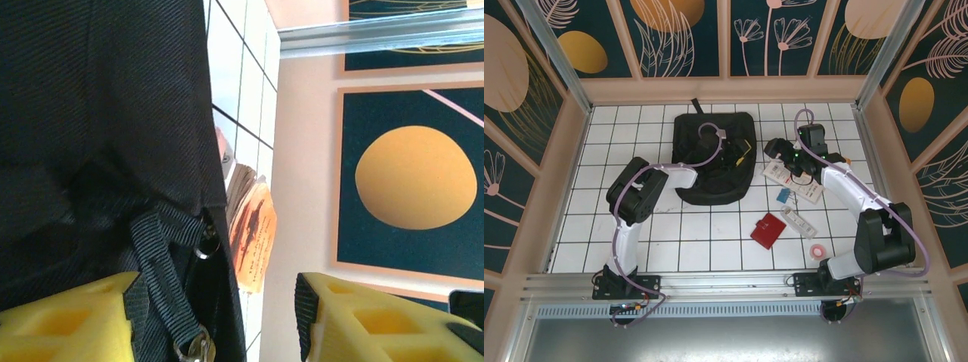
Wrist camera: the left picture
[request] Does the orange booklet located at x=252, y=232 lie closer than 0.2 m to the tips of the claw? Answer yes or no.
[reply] no
